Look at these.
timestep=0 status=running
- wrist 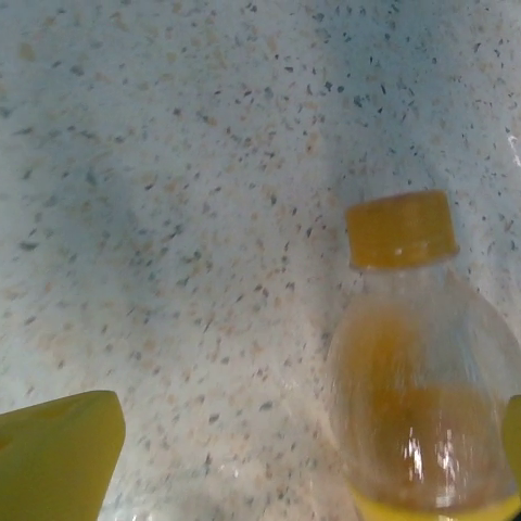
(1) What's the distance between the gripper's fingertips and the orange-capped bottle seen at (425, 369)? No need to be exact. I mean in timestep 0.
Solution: 4 cm
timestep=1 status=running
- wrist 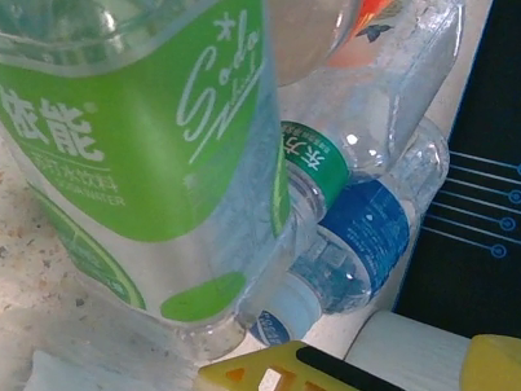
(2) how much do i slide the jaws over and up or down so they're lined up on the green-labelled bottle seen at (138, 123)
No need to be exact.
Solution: 1 cm to the left, 4 cm up
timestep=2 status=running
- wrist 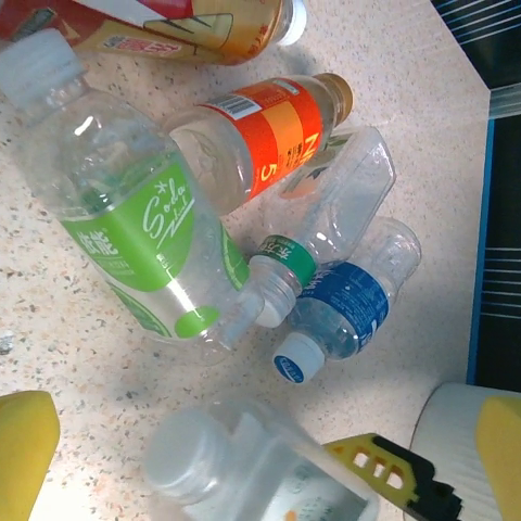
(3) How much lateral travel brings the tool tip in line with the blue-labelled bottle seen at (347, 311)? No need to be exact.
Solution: 6 cm to the right
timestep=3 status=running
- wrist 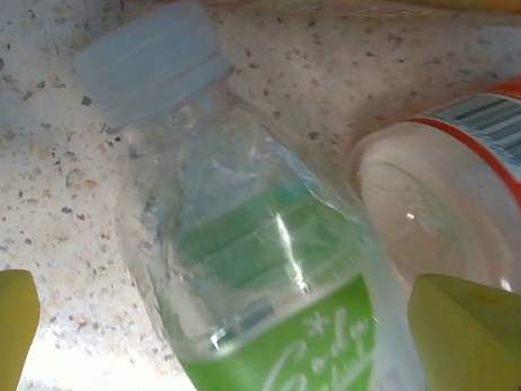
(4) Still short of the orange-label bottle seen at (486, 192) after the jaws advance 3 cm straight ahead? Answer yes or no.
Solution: no
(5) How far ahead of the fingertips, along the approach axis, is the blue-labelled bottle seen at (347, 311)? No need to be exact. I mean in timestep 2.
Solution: 18 cm
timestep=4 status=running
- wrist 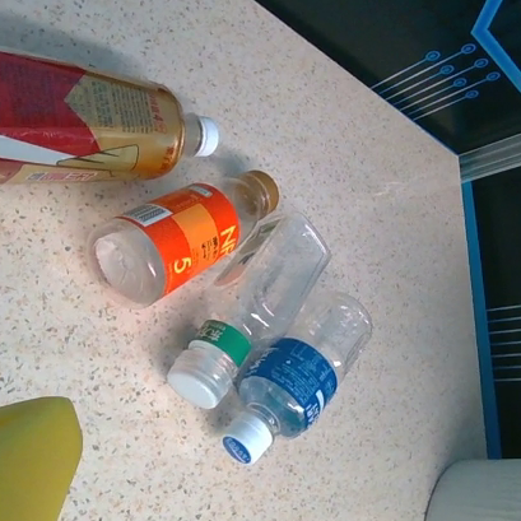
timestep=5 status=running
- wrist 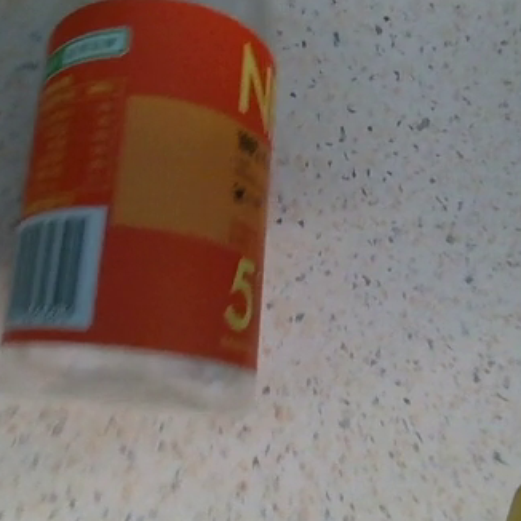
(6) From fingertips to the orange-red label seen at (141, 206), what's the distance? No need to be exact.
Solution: 6 cm
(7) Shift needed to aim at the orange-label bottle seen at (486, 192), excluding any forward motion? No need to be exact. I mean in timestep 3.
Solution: 6 cm to the right, 2 cm up
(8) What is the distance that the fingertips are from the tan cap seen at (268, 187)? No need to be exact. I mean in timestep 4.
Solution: 32 cm
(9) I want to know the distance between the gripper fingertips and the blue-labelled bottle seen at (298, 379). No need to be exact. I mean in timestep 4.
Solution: 28 cm
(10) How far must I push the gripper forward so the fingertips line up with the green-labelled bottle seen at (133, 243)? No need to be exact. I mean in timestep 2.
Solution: 9 cm
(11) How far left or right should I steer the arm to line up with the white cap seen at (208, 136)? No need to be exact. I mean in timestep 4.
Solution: 9 cm to the left
